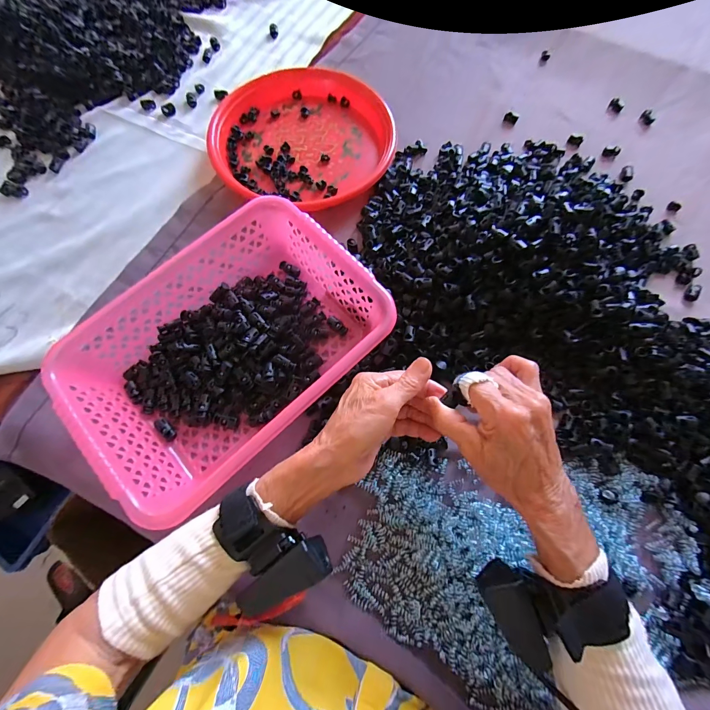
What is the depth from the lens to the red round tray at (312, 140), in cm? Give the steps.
Edge pixels: (206, 139), (396, 139)
True span across the view ≈ 27.6 cm
Span in the image = 396 - 206 = 190 px
Focal length ≈ 330 px
Depth = focal length · true span / span in the image = 330 · 27.6 / 190 = 47.9 cm
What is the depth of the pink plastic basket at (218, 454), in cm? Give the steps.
Edge pixels: (85, 459), (343, 246)
True span across the view ≈ 36.4 cm
Span in the image = √((343 - 85)² + (459 - 246)²) = 335 px
Depth = focal length · true span / span in the image = 330 · 36.4 / 335 = 35.9 cm
